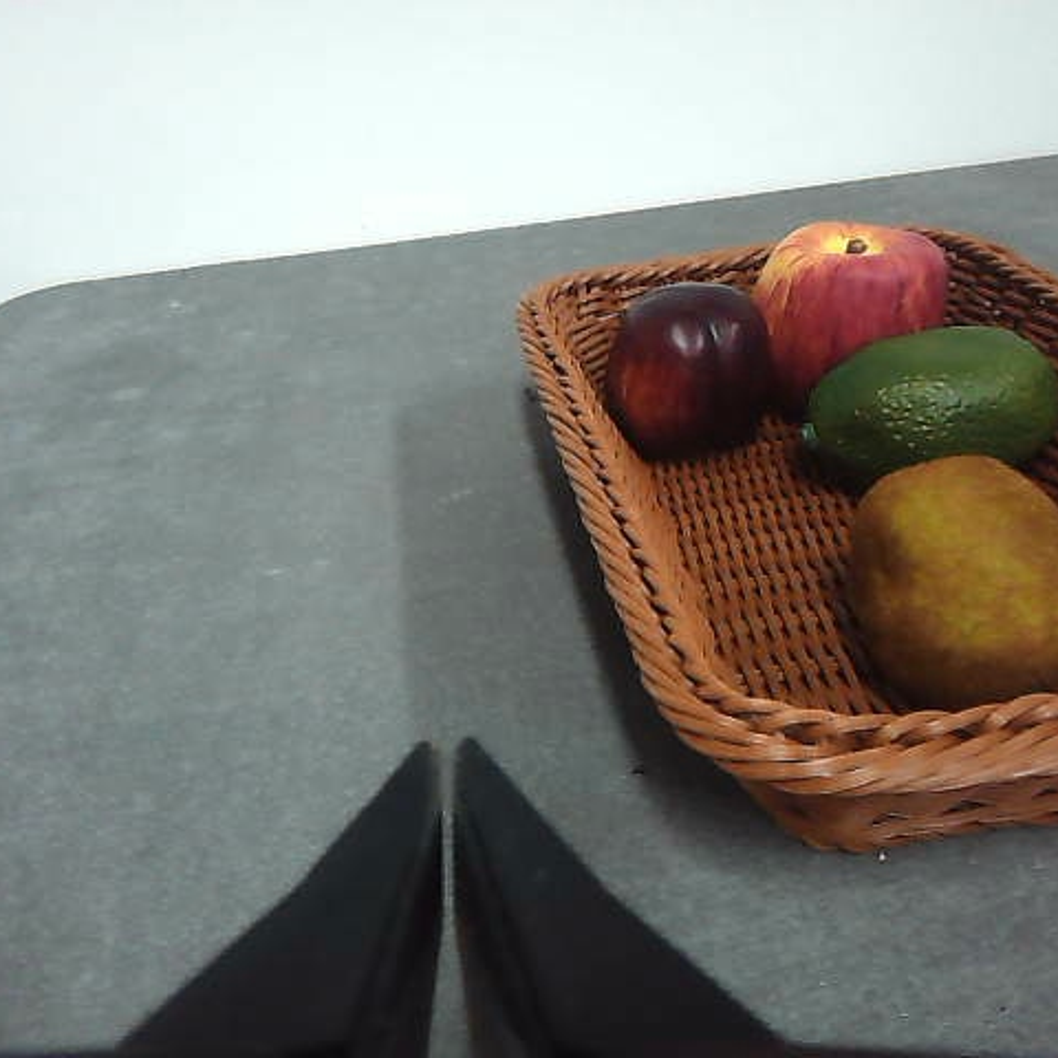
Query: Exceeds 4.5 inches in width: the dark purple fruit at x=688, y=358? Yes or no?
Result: No.
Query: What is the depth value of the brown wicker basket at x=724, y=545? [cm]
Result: It's 34 centimeters away.
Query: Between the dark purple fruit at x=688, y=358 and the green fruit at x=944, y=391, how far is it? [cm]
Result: Approximately 8 centimeters.
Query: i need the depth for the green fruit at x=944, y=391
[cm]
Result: Its depth is about 32 centimeters.
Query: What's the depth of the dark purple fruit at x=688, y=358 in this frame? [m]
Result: The dark purple fruit at x=688, y=358 sits about 0.35 meters away.
